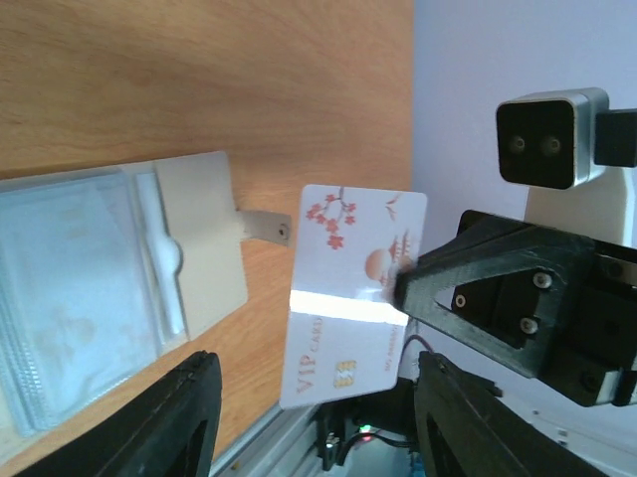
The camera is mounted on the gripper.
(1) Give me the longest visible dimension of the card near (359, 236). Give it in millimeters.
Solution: 84 mm
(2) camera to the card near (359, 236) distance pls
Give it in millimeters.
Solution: 143 mm
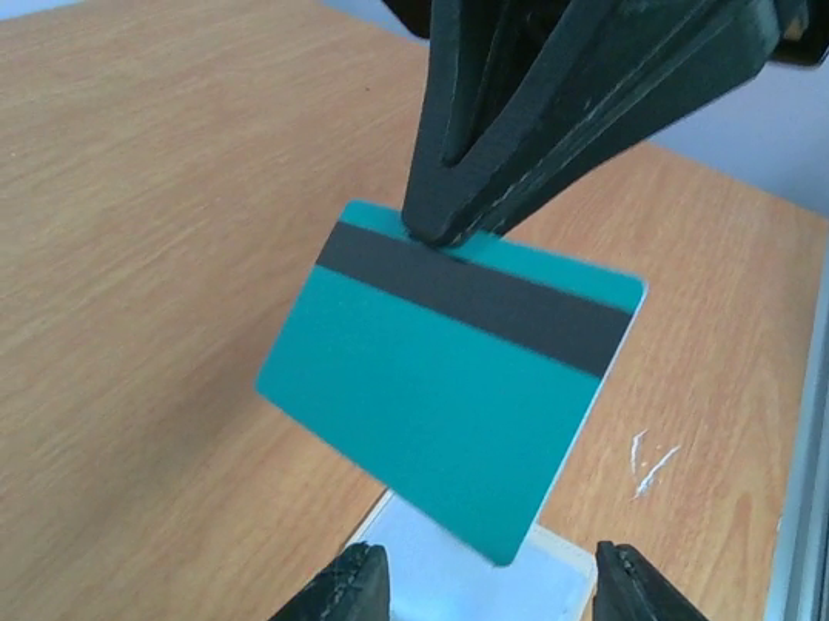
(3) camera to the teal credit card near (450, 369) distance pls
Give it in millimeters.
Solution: 115 mm
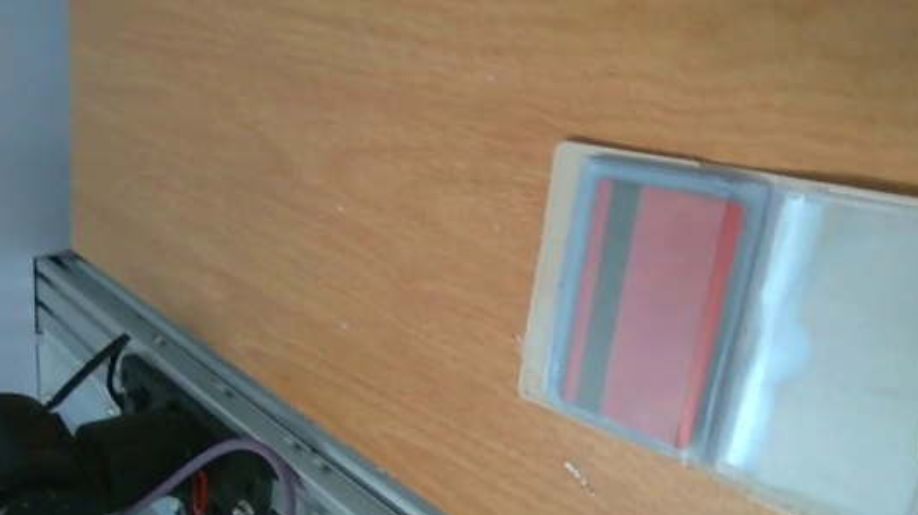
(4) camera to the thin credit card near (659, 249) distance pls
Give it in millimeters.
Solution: 230 mm
